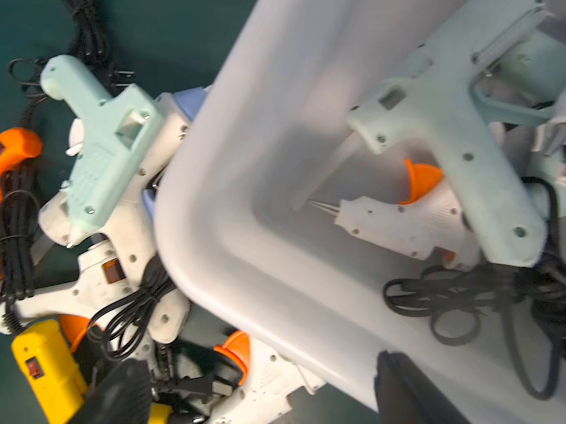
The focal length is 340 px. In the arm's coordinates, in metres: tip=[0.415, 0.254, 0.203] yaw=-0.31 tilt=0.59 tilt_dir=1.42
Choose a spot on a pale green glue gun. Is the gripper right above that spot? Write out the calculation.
Pale green glue gun: at (456, 134)
Spot straight below the gripper: (281, 327)
Gap right in the picture ~ 0.111 m
Gap up in the picture ~ 0.101 m
Picture right, in the arm's axes = (cos(yaw), sin(yaw)) = (cos(-0.31), sin(-0.31)) = (0.952, -0.305)
Picture up, in the arm's axes = (-sin(yaw), cos(yaw)) = (0.305, 0.952)
Move = gap right * picture right + gap up * picture up = 0.111 * (0.952, -0.305) + 0.101 * (0.305, 0.952) = (0.136, 0.062) m
Goal = tip + move = (0.415, 0.254) + (0.136, 0.062) = (0.551, 0.316) m
Distance to move = sqrt(0.136**2 + 0.062**2) = 0.149 m
Lined up (within 0.02 m)? 0.149 >= 0.02, so no
